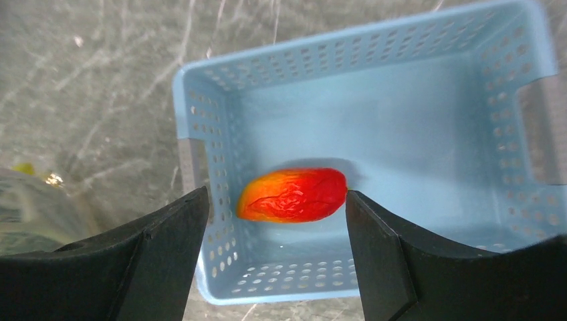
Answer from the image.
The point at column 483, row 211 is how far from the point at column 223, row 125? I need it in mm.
282 mm.
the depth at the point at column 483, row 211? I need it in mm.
286 mm.
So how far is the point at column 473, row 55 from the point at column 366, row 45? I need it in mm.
122 mm.
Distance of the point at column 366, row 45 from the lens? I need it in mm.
255 mm.
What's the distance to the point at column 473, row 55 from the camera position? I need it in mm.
288 mm.
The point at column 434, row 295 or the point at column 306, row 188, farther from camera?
The point at column 306, row 188.
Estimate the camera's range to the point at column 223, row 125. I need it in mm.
319 mm.
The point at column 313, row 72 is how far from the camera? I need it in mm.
299 mm.
